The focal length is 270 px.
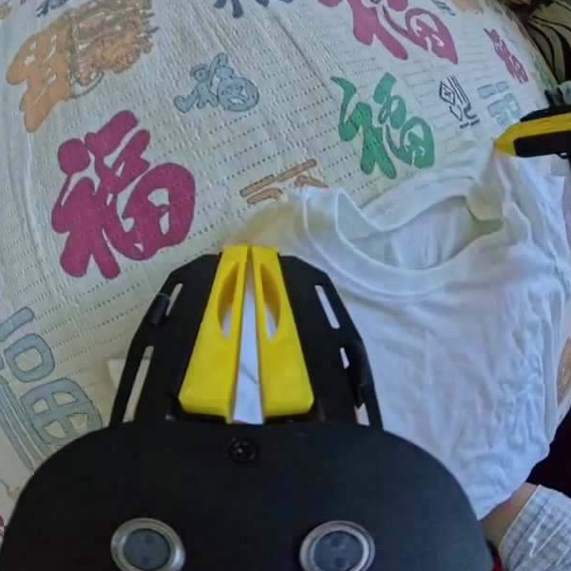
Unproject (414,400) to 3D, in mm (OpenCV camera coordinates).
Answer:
(135, 122, 253)

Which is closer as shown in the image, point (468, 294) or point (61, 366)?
point (61, 366)

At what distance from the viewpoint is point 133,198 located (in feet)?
0.620

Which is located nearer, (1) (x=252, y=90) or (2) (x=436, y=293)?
(1) (x=252, y=90)

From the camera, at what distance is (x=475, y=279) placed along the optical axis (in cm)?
26.4

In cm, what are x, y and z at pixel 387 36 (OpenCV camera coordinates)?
(14.1, -29.9, 22.6)

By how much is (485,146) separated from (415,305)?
0.236 m

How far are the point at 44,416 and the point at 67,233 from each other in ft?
0.628

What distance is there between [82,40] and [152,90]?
0.467 feet

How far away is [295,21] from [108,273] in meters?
0.326

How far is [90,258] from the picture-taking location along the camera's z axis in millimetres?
185

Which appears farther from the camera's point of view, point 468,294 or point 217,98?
point 468,294

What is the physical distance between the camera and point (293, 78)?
206 millimetres

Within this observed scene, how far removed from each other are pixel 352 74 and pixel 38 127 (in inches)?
13.25

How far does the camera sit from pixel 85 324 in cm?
18.9

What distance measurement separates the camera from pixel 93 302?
0.189 metres

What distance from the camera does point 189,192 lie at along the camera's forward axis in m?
0.198

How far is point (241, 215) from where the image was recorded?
20.8 centimetres

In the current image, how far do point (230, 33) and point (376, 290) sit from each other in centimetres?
29.2

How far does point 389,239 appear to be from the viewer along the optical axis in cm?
23.4

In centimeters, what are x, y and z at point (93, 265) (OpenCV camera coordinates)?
(-16.0, -1.1, 18.6)
